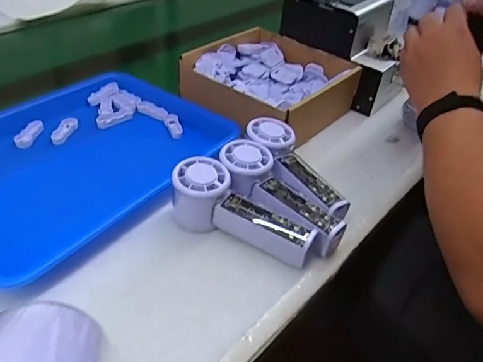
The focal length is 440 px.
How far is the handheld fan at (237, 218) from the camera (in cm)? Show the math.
Endpoints: (172, 185), (317, 234)
Real span ≈ 15.4 cm
Apparent span = √((317 - 172)² + (234 - 185)²) = 153 px
Depth = focal length · real span / apparent span = 440 · 15.4 / 153 = 44.3 cm
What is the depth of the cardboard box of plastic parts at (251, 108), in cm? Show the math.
Endpoints: (182, 53), (345, 112)
Real span ≈ 25.6 cm
Apparent span = √((345 - 182)² + (112 - 53)²) = 173 px
Depth = focal length · real span / apparent span = 440 · 25.6 / 173 = 65.1 cm
